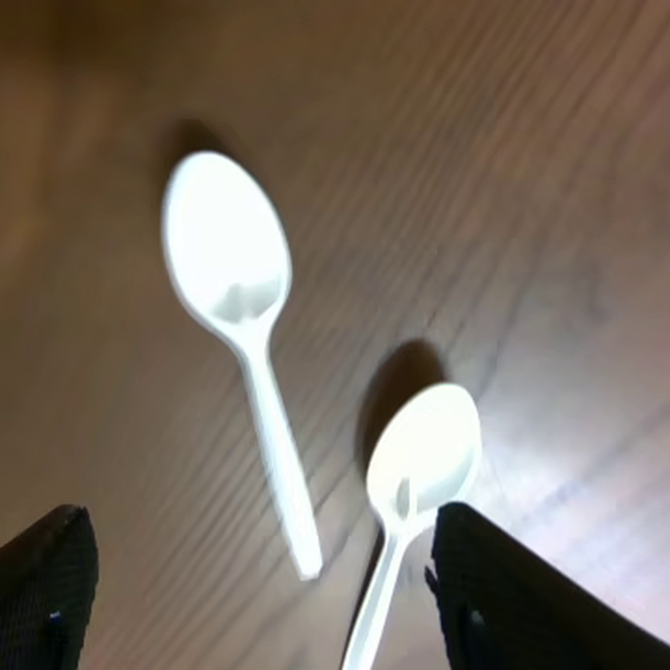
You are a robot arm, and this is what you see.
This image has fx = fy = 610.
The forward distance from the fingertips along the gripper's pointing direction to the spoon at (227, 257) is 120 mm.
